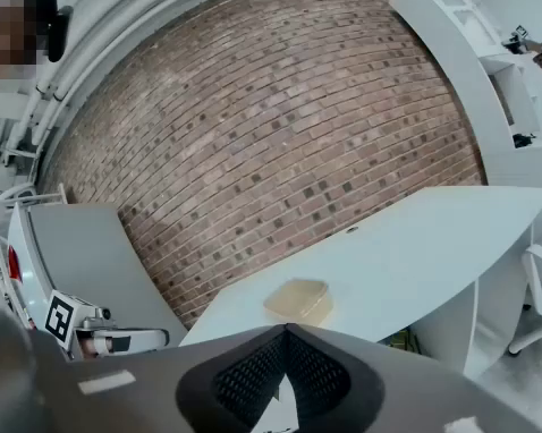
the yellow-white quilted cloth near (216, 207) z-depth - no yellow-white quilted cloth in view
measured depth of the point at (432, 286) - 20.0 cm
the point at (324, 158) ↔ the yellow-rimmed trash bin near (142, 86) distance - not visible
